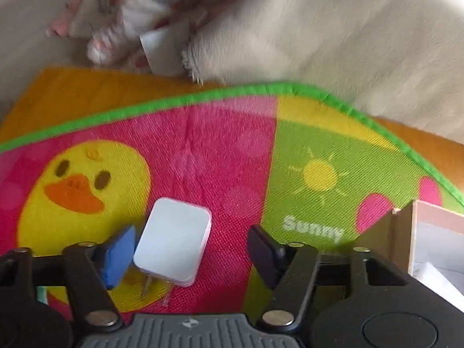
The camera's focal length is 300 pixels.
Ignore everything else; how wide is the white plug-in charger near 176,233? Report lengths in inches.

1.4

